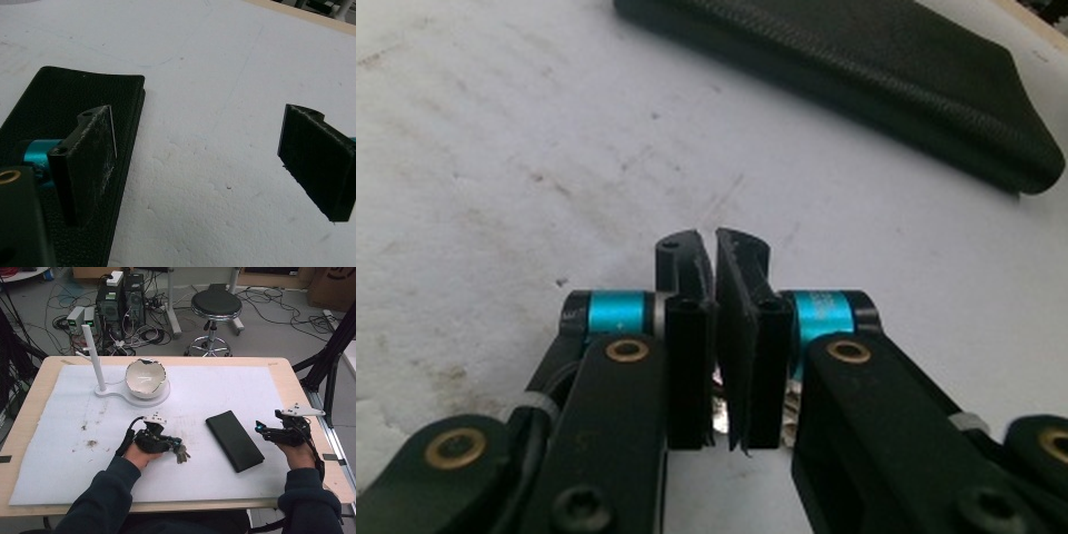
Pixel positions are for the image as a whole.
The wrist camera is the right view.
Q: Out of point column 573, row 270 and the black case seen at column 855, row 72, which one is the farther away?
A: The black case seen at column 855, row 72
Q: Find the distance between point column 763, row 408 and the camera.
A: 0.083m
Q: Range to point column 555, row 295?
A: 0.113m
Q: From this vantage point, how far off is point column 842, row 192?
A: 0.178m
